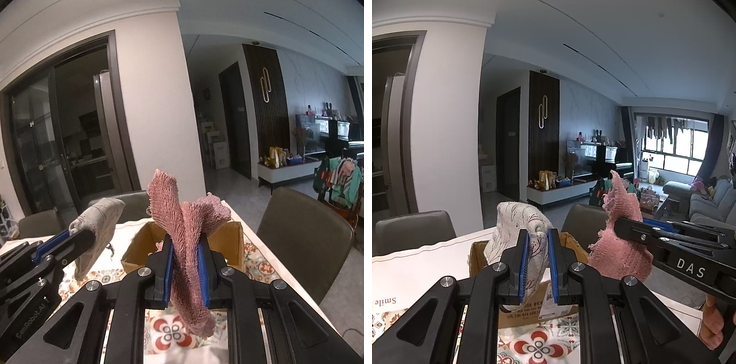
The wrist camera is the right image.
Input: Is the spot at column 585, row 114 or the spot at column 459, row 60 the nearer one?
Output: The spot at column 459, row 60
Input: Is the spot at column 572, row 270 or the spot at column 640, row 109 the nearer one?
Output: The spot at column 572, row 270
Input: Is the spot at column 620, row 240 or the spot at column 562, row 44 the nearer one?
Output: The spot at column 620, row 240
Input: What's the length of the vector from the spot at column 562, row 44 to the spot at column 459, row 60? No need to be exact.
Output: 1.5 metres
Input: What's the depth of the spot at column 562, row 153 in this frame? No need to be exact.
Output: 3.2 metres
